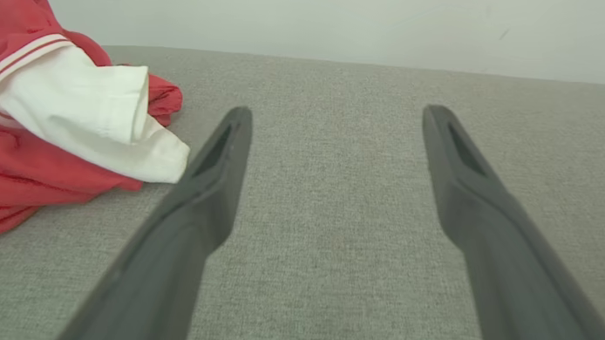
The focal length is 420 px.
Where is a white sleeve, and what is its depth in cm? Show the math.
Pixel: (77, 103)
Edge pixels: (77, 155), (113, 66)
Size in the image = √((113 − 77)² + (155 − 66)²) = 96 px
Actual size ≈ 5.7 cm
Depth = focal length × actual size ÷ size in the image = 420 × 5.7 ÷ 96 = 24.9 cm
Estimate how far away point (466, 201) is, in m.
0.079
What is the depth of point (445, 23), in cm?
63.4
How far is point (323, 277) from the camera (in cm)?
23.0
